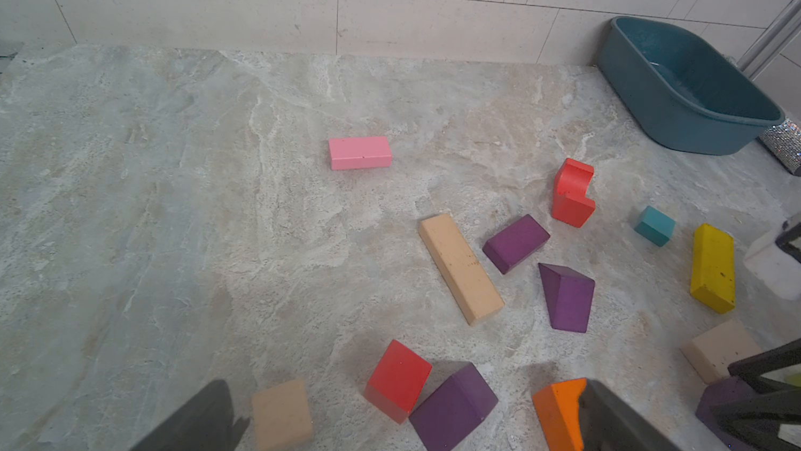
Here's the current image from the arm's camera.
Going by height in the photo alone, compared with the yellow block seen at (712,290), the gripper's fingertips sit lower.
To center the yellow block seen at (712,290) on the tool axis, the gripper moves 26.7 cm right and 13.7 cm down.
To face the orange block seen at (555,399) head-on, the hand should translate 9.1 cm right and 13.1 cm down.
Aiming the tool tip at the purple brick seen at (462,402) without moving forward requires 3.1 cm right and 12.1 cm down.
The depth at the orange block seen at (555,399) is 22.7 cm.
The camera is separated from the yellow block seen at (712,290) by 31.7 cm.
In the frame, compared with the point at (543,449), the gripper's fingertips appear higher.
